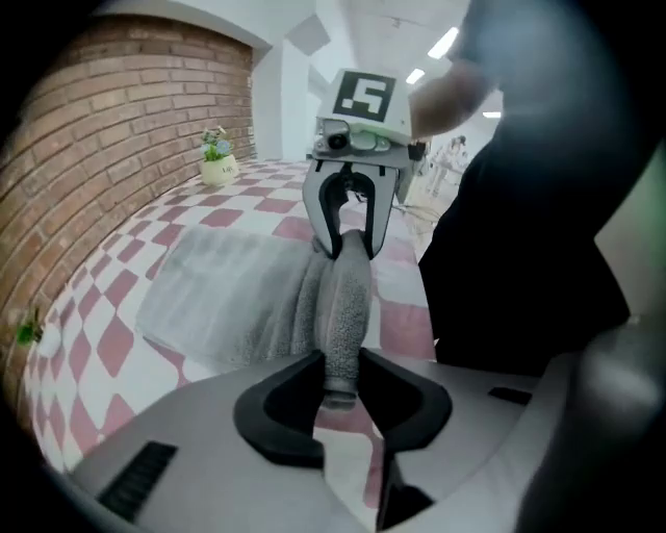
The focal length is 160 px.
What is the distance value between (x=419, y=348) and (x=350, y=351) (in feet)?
0.315

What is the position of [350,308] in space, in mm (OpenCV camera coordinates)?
(11, 29, 115)

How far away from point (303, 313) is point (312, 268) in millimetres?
59

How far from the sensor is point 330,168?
15.6 centimetres

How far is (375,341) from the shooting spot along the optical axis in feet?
0.484

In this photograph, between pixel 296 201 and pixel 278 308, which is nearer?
pixel 278 308

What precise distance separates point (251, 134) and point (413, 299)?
1197mm

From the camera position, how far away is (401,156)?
0.449 feet

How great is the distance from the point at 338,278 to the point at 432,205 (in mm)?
3291

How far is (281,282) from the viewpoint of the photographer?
0.179 m

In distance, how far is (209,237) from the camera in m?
0.218

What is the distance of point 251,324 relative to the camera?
0.143 m

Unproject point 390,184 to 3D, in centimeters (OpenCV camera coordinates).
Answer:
(5.7, -8.9, 14.7)

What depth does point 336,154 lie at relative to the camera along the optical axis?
0.147 metres

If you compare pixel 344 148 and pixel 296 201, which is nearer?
pixel 344 148

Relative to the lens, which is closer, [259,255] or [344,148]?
[344,148]

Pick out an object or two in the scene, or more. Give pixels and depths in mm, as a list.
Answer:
- roll [344, 292]: 122 mm

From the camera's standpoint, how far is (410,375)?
6.2 cm
